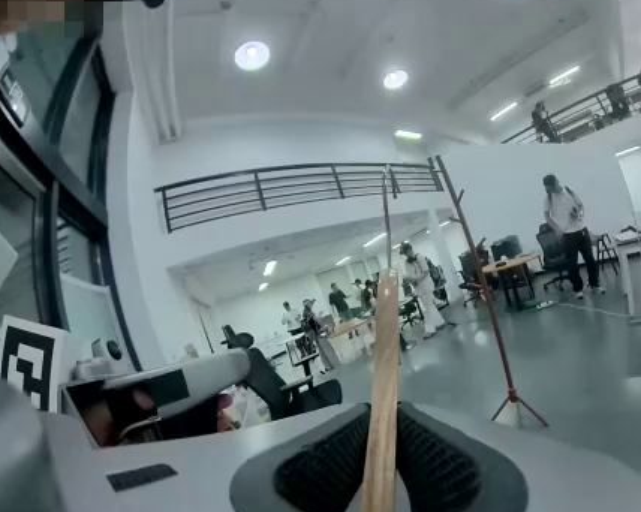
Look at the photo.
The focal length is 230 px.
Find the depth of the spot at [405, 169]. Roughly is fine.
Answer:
The distance from the camera to the spot at [405, 169] comes out to 5.7m.
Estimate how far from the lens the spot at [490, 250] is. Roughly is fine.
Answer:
Along the camera's viewing axis, the spot at [490, 250] is 4.2m out.
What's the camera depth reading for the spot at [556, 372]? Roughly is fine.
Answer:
The camera sees the spot at [556, 372] at a depth of 1.1m.
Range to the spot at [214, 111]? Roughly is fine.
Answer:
From the viewpoint of this photo, the spot at [214, 111] is 4.3m away.
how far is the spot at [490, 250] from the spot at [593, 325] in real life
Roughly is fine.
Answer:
Measured point to point, the spot at [593, 325] and the spot at [490, 250] are 3.3m apart.
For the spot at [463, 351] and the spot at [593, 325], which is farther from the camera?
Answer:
Between the spot at [463, 351] and the spot at [593, 325], the object deeper in the scene is the spot at [463, 351].
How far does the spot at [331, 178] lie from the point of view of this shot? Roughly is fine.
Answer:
The estimated depth of the spot at [331, 178] from the camera is 4.9m.
